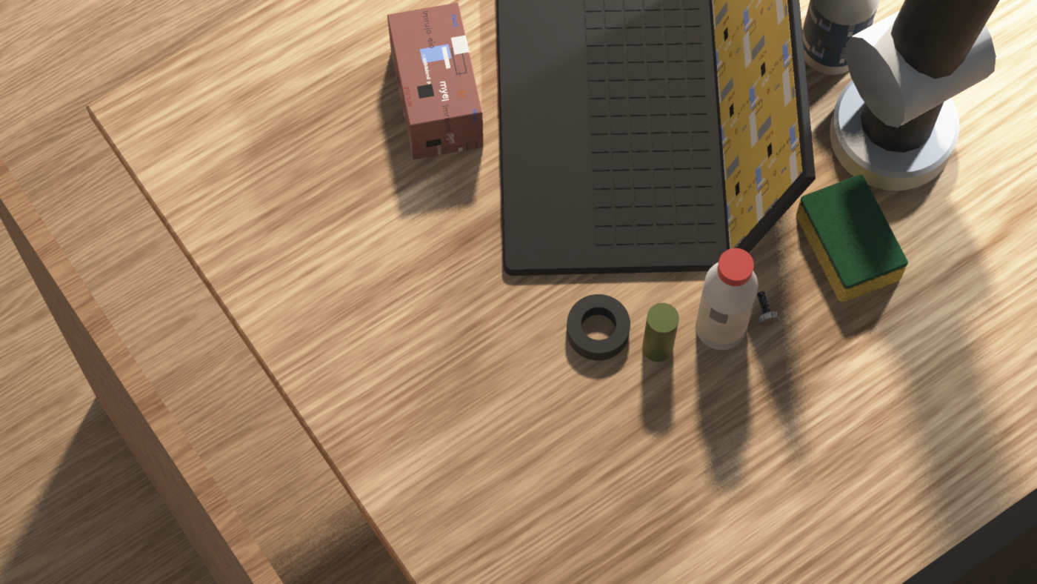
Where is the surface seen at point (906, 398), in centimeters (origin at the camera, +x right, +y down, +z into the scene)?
(34.9, 9.6, 189.5)

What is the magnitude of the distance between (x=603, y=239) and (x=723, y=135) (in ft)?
0.501

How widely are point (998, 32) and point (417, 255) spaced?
23.92 inches

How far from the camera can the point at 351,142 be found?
6.537 feet

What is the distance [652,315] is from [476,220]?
21.2cm

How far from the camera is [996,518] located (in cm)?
151.6

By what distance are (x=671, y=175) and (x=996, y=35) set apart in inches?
14.04

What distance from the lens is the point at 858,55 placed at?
1.850 meters

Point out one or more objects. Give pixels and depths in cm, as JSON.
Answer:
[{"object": "laptop", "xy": [647, 131], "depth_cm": 198.3}, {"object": "cylinder", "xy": [660, 332], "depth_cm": 184.1}]

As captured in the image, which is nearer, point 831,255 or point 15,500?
point 831,255

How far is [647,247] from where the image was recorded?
193.8cm

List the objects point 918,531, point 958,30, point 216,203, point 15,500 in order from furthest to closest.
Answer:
point 15,500 > point 216,203 > point 918,531 > point 958,30

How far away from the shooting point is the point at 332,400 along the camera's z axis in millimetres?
1892

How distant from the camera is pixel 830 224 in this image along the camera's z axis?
1.918 meters

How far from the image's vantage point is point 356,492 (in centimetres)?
185.9

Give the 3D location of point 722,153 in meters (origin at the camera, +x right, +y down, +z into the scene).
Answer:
(0.191, -0.129, 1.969)

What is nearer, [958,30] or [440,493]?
[958,30]

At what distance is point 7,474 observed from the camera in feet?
8.356
